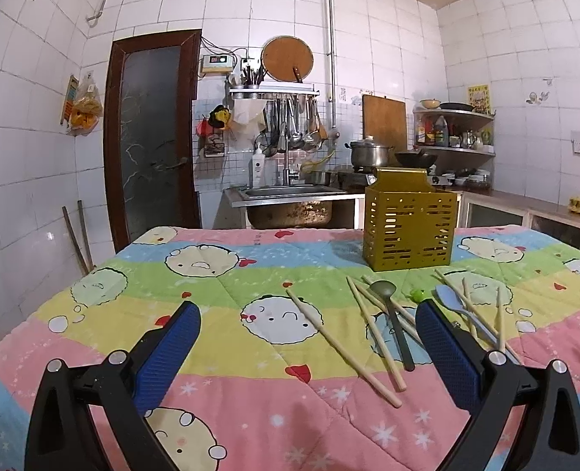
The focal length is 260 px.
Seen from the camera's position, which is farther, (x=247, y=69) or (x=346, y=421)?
(x=247, y=69)

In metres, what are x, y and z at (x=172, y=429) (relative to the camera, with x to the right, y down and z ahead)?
(-0.090, 0.144, 0.139)

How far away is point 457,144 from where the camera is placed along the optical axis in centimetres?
176.6

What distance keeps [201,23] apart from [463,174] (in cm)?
245.1

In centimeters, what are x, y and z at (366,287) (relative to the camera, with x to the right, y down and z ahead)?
(10.7, 7.4, 35.3)

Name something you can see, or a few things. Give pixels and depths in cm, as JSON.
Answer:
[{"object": "cartoon-print quilt", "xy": [230, 354], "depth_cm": 23.1}, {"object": "dark door", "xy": [152, 139], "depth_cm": 144.0}, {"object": "sink", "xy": [294, 202], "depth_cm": 119.6}]

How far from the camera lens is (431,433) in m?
0.127

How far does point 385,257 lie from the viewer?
40.7 centimetres

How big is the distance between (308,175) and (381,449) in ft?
5.587

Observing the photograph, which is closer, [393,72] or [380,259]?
[380,259]

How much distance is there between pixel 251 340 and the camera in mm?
254

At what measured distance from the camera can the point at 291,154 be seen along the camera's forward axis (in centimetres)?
166.9

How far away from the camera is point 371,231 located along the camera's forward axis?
0.420 m

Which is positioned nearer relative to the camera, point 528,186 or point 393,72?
point 528,186

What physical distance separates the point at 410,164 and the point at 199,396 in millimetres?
1791

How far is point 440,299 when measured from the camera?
0.958ft

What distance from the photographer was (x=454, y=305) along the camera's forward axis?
278 millimetres

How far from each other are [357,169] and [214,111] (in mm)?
943
